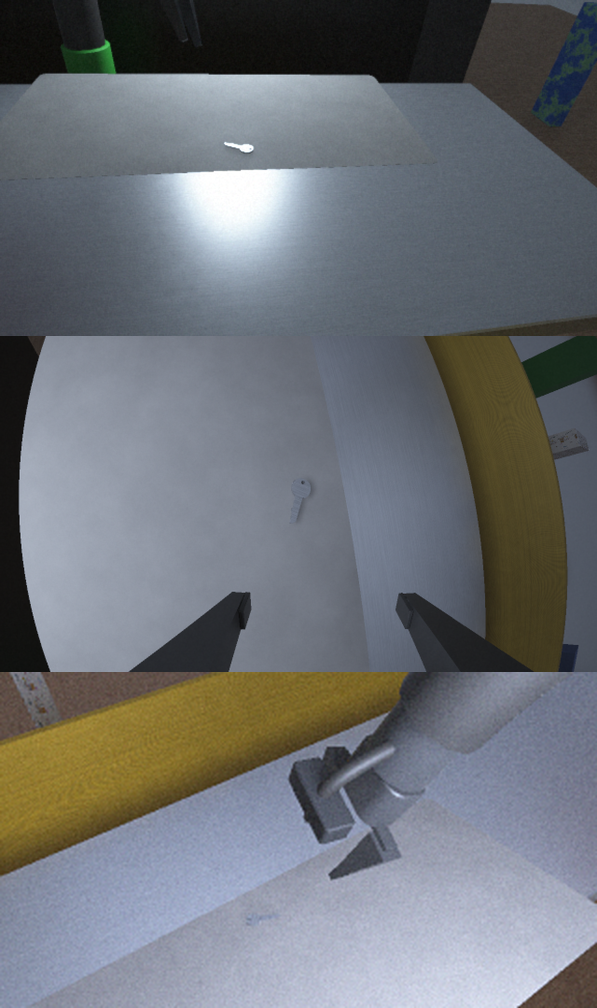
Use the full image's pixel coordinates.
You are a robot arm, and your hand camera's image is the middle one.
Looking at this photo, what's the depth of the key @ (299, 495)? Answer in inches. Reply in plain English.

The range from the camera to the key @ (299, 495) is 10.2 in.

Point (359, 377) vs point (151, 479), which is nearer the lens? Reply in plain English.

Comparing point (359, 377) with point (151, 479), the nearer to the camera is point (151, 479).

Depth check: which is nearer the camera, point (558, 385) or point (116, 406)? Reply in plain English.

Between point (558, 385) and point (116, 406), the lens is nearest to point (116, 406).

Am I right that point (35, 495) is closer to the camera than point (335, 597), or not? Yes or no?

yes

